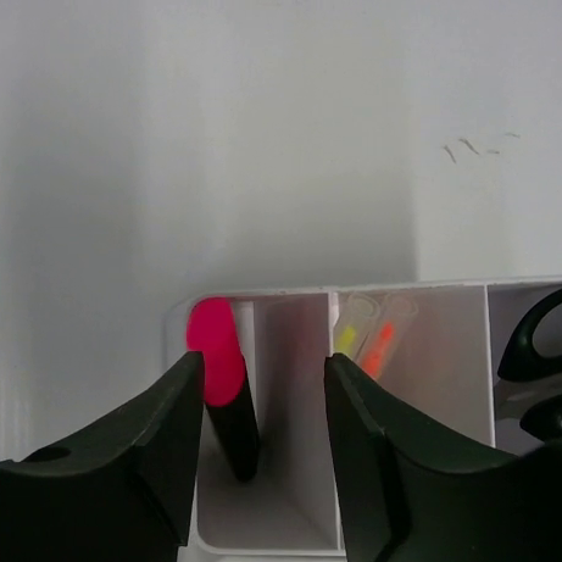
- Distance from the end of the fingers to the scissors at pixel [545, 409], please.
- Roughly 0.114 metres.
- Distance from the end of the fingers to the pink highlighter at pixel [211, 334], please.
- Roughly 0.029 metres.
